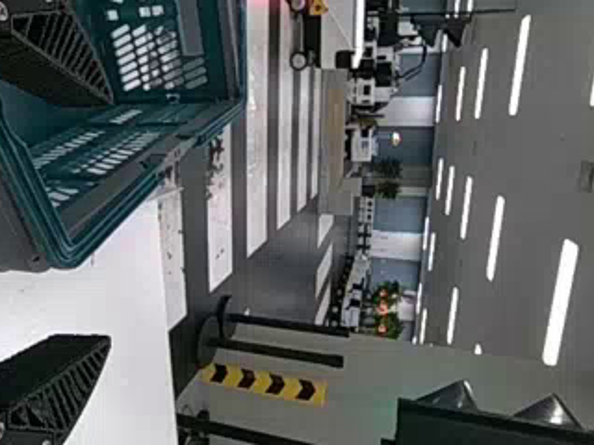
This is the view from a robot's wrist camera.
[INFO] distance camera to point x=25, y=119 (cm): 33
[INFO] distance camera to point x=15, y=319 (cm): 34
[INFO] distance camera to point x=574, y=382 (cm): 266
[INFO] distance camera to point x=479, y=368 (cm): 278
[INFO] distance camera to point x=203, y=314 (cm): 254
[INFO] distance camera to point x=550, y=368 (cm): 281
